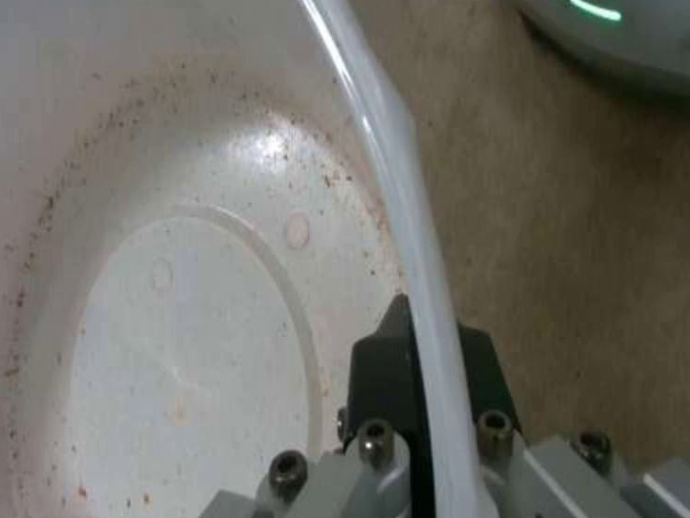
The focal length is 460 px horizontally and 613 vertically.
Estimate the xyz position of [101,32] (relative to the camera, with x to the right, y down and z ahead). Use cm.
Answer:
(-9.2, -6.4, 18.2)

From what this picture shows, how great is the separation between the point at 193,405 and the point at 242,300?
0.129ft

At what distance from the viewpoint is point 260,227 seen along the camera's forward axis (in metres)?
0.191

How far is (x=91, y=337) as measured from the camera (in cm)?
21.0

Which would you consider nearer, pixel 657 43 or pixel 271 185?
pixel 271 185

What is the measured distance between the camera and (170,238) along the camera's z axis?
203 mm

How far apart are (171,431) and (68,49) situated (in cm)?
12.0

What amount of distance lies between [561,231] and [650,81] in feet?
0.605

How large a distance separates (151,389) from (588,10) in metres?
0.511

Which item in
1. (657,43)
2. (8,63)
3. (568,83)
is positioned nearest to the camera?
(8,63)

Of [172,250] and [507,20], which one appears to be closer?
[172,250]

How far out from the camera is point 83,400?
0.207 metres

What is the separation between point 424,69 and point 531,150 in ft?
0.689

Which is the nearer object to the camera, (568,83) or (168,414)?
(168,414)

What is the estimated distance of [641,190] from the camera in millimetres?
599

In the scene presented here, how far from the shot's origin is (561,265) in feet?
2.139

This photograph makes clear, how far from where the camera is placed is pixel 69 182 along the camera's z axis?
20.6 centimetres

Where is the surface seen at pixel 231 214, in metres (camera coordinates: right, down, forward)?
(-0.047, -0.014, 0.195)

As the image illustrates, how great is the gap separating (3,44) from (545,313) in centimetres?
65.6

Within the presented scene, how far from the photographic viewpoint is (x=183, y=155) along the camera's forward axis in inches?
7.87

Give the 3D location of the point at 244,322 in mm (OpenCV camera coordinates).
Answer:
(-41, 20, 191)

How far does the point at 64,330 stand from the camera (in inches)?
8.35

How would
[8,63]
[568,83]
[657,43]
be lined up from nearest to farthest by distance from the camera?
[8,63]
[657,43]
[568,83]
